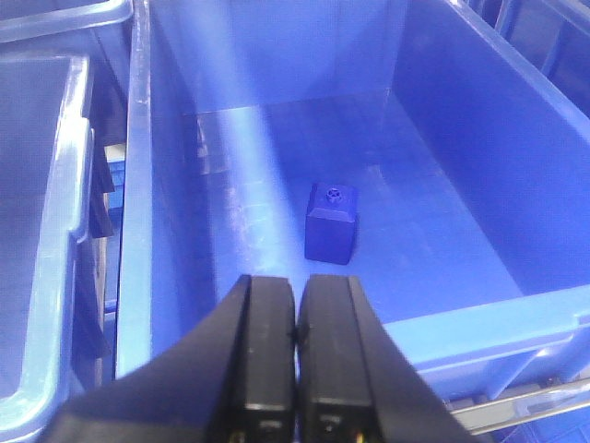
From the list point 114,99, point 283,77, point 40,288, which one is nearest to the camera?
point 40,288

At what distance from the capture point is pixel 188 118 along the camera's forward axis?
621 millimetres

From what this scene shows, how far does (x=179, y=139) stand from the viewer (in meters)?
0.522

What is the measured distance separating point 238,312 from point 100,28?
433mm

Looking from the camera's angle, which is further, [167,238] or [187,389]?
[167,238]

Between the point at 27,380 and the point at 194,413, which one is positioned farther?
the point at 27,380

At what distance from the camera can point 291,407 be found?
7.8 cm

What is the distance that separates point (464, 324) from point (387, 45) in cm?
46.5

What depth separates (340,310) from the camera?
0.100 meters

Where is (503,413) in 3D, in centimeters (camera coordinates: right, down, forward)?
(16.9, 16.2, 36.0)

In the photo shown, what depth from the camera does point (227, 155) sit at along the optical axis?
0.574m

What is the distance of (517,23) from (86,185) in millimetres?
546

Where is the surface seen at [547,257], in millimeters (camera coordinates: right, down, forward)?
(223, 46, 395)

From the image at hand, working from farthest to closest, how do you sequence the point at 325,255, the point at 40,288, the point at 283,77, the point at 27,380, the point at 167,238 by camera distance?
the point at 283,77 → the point at 325,255 → the point at 167,238 → the point at 40,288 → the point at 27,380

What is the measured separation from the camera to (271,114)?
628mm

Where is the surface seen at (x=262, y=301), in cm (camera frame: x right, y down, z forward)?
(-0.5, 2.4, 11.0)

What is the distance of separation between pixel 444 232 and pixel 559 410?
0.185 meters

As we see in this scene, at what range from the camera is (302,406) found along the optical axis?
78mm

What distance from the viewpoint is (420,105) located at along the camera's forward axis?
1.909ft

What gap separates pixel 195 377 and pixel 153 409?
1.1 centimetres

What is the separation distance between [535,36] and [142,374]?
0.623 meters

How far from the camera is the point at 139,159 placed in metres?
0.326

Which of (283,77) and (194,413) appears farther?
(283,77)
